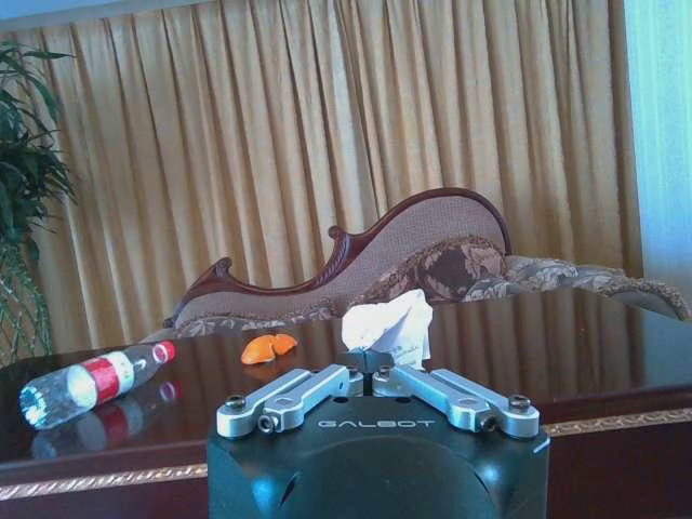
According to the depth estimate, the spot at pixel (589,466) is 0.43 m from the camera.
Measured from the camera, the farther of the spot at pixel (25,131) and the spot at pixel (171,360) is the spot at pixel (25,131).
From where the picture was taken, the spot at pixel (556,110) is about 2.43 m away.
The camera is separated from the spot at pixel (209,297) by 2.03 m.
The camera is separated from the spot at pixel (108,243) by 2.59 m.
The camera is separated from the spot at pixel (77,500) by 0.46 m.
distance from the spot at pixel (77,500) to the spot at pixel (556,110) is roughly 2.74 m
